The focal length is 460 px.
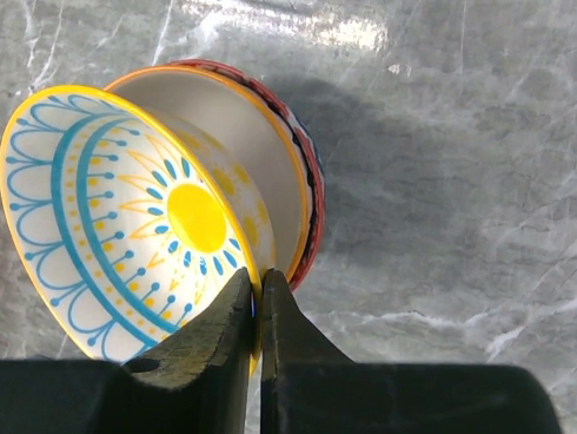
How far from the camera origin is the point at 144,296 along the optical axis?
0.202 m

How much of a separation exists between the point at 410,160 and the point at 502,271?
6.6cm

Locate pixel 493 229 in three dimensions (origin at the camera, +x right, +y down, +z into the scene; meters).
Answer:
(0.093, 0.006, 0.212)

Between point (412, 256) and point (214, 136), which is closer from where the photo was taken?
point (214, 136)

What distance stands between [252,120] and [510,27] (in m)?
0.115

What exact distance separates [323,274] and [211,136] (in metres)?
0.132

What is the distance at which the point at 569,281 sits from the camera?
8.05 inches

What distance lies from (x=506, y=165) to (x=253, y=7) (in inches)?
5.61

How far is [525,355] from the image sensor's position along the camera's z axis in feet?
0.723

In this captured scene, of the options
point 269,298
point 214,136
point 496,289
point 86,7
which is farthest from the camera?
point 86,7

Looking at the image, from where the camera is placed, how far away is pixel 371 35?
213mm

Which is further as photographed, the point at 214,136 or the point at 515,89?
the point at 515,89

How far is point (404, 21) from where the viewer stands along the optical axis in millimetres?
205

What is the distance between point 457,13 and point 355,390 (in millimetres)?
202

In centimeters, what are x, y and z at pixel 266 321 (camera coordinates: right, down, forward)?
(-0.5, 2.3, 10.0)

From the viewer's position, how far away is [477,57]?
7.76 inches

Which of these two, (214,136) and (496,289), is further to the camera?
(496,289)

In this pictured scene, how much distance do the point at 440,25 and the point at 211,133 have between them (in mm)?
117

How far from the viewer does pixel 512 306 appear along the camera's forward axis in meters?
0.217

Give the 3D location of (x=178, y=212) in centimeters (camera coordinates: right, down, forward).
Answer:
(-4.8, -0.2, 19.9)

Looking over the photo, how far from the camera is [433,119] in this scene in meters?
0.211

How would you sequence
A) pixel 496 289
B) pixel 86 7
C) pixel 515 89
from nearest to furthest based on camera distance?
pixel 515 89 < pixel 496 289 < pixel 86 7

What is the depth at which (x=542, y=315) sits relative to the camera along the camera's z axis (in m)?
0.213
